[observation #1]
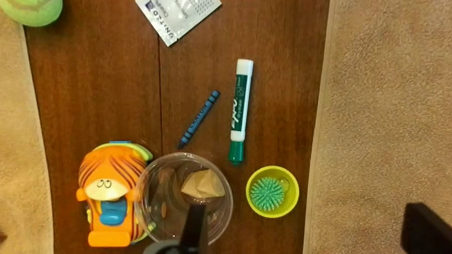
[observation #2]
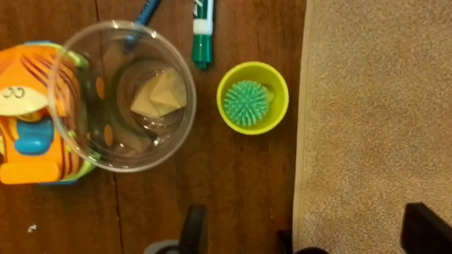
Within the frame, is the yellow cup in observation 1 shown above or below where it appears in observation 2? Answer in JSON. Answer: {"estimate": "below"}
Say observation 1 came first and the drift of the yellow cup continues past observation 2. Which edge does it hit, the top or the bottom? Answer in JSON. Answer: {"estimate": "the top"}
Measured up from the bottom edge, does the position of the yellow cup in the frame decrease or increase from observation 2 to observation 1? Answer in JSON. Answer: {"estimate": "decrease"}
